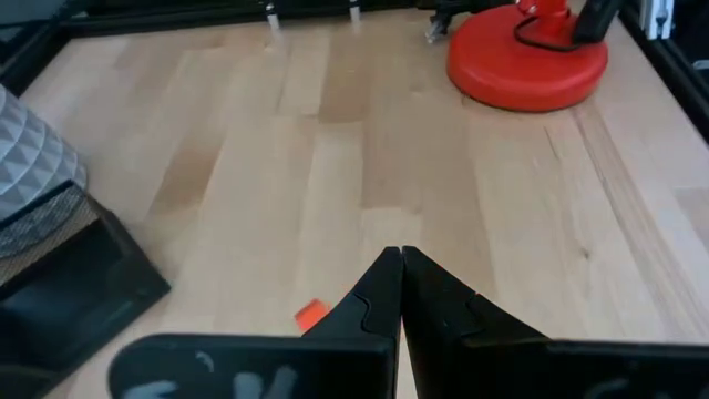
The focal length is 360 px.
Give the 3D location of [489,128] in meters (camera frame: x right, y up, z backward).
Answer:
(0.119, 0.068, -0.325)

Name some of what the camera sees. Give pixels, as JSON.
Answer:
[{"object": "eraser", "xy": [312, 316]}]

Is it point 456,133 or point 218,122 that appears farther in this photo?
point 218,122

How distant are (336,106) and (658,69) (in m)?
0.321

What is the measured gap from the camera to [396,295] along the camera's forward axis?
0.074m

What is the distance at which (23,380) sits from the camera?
0.214 metres

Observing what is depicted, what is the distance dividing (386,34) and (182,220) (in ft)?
1.016

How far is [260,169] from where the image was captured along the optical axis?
0.328 m

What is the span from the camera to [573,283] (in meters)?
0.239

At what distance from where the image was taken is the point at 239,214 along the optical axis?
0.301m

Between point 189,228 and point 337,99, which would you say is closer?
point 189,228

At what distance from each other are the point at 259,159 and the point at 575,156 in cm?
27.6

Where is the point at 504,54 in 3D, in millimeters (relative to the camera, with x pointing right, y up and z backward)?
(139, 140, -338)

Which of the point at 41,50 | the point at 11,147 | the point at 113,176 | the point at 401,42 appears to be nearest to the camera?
the point at 11,147

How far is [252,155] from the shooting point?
33.8 centimetres

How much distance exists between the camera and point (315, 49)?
427mm

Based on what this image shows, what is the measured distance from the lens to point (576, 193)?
0.277 meters

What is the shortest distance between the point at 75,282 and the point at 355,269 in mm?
218
